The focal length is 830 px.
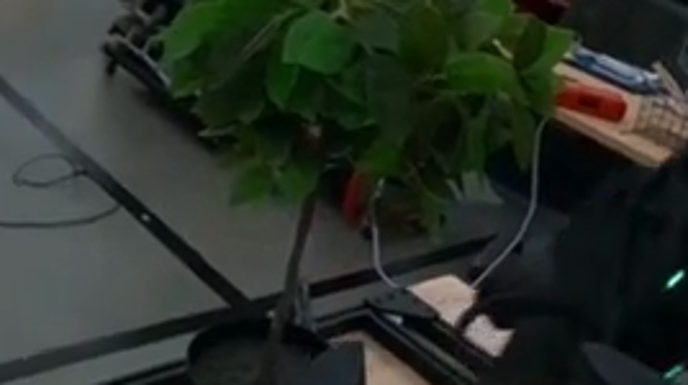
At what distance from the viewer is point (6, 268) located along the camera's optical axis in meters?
2.447

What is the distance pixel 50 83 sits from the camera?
375.9 cm

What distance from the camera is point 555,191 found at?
2888mm

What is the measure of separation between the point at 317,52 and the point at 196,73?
0.075 metres

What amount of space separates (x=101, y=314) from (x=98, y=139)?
119.8 centimetres

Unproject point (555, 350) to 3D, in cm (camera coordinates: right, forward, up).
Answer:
(11.7, 44.9, -8.8)

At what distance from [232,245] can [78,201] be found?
537mm

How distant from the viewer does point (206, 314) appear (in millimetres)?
2480

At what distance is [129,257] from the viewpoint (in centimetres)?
264.6

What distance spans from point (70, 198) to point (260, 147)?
2591mm

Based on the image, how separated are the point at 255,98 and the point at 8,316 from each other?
2048 mm

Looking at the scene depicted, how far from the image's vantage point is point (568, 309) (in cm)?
43.4

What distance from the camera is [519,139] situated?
48.8 centimetres

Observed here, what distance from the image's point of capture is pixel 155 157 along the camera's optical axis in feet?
11.056

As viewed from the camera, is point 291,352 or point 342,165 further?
point 291,352

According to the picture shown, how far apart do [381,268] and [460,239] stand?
469 mm

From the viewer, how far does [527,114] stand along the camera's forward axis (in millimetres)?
476

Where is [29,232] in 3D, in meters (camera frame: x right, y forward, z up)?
(-0.975, 2.646, -0.128)

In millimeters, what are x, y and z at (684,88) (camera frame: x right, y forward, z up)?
(1072, 2572, 327)
